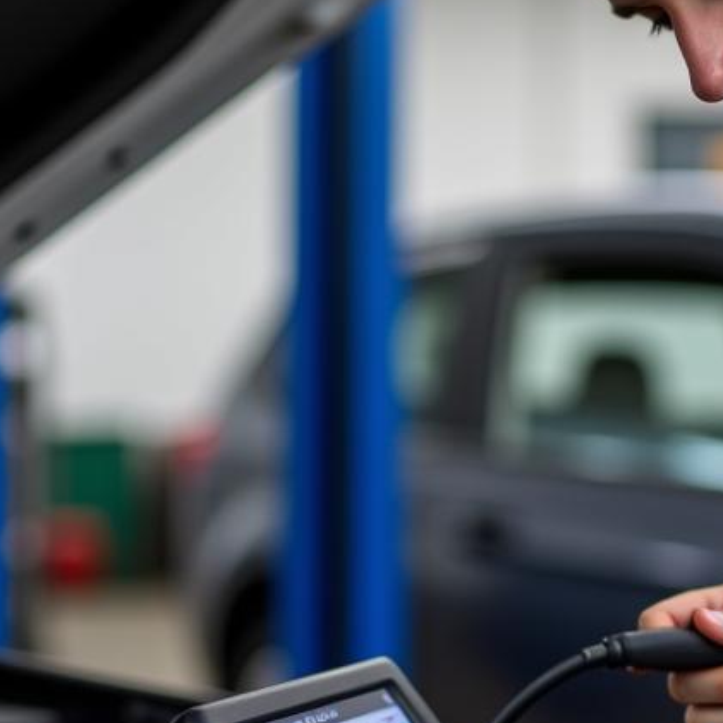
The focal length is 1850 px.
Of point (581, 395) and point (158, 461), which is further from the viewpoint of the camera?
point (158, 461)

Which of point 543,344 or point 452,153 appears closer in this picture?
point 543,344

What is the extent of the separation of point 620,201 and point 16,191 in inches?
90.7

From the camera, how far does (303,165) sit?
3824mm

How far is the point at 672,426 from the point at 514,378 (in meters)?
0.35

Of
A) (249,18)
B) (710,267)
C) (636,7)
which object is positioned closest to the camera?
(636,7)

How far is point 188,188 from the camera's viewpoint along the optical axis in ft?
38.9

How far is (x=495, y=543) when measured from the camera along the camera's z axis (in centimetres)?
366

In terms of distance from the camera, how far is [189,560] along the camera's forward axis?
16.5ft

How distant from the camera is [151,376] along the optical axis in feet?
39.2

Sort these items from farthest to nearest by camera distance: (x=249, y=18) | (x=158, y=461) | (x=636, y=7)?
(x=158, y=461)
(x=249, y=18)
(x=636, y=7)

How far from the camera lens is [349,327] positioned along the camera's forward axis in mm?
3718

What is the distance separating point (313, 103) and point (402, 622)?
1.06m

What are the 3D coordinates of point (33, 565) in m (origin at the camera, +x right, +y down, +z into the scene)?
(-1.22, 0.77, 7.03)

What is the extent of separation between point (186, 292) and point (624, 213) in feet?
27.2

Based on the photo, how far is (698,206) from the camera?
3.74m

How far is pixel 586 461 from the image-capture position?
3684 mm

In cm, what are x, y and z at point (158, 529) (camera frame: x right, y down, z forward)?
(-121, 101, 1121)

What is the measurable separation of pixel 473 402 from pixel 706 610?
2.54 meters

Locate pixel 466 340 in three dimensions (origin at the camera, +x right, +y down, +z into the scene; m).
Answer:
(0.23, -0.04, 3.98)

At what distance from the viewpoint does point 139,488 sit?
11275 millimetres

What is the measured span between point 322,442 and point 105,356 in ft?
27.4

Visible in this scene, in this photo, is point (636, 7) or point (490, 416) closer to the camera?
point (636, 7)
